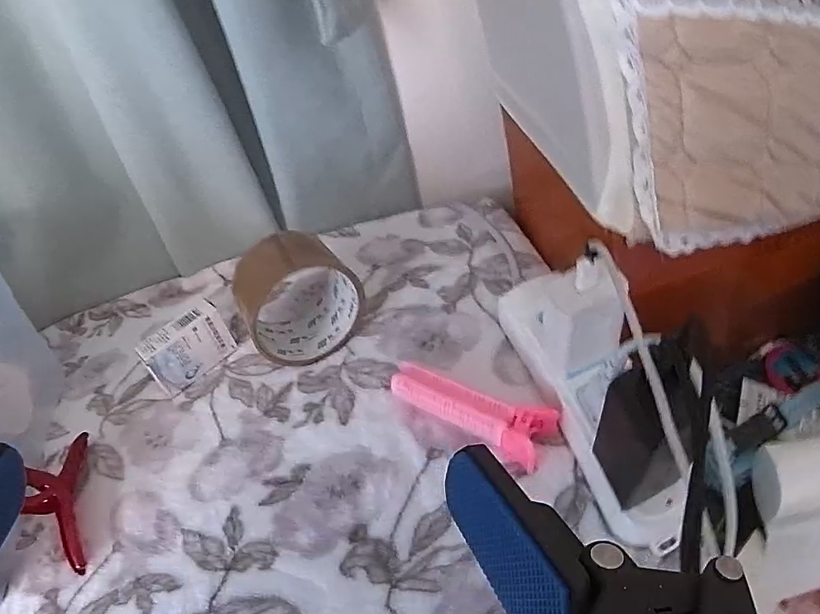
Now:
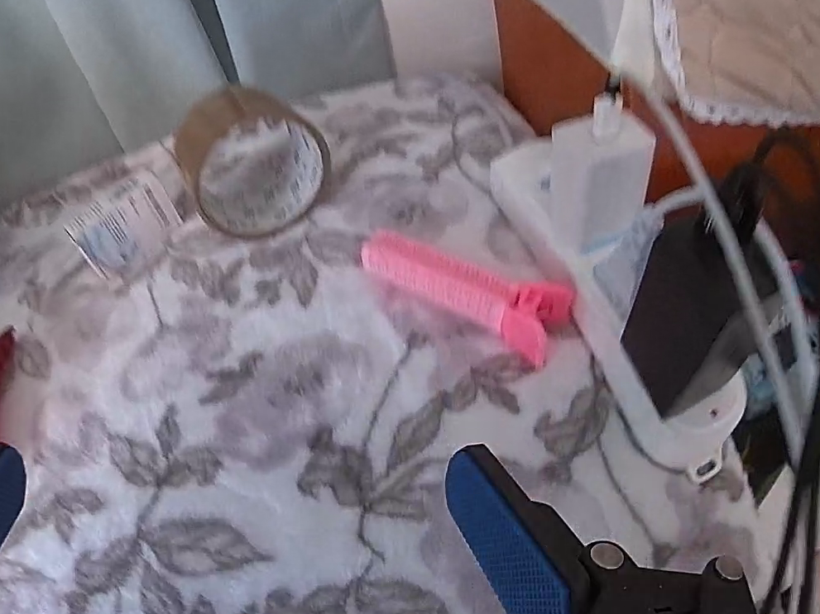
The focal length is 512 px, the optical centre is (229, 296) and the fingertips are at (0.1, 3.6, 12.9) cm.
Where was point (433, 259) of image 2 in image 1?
[448, 388]
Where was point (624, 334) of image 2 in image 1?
[594, 446]
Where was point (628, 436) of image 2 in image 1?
[601, 522]
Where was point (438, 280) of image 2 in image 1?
[451, 405]
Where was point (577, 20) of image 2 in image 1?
[571, 175]
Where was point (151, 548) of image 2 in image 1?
out of view
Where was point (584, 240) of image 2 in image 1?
[569, 368]
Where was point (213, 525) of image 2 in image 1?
[272, 600]
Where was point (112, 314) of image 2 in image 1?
[178, 426]
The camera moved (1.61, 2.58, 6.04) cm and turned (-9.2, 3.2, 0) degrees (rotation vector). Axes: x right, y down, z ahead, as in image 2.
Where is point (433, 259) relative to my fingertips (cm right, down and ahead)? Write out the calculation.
In image 1: (448, 388)
Lens distortion: too large to triangulate
Depth ≈ 22.7 cm
Right of the camera ≈ 9.6 cm
Down from the camera ≈ -1.7 cm
Offset = (right, down, depth) - fingertips = (9.6, -1.7, 22.7) - (0.1, 3.6, 12.9) = (9.5, -5.3, 9.8) cm
If I closed now, would that point be between the fingertips? no
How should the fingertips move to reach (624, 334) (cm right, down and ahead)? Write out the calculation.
In image 1: (594, 446)
Lens distortion: too large to triangulate
Depth ≈ 14.8 cm
Right of the camera ≈ 14.7 cm
Down from the camera ≈ 1.4 cm
Offset = (right, down, depth) - fingertips = (14.7, 1.4, 14.8) - (0.1, 3.6, 12.9) = (14.6, -2.2, 1.9) cm
If I closed now, would that point be between the fingertips? no
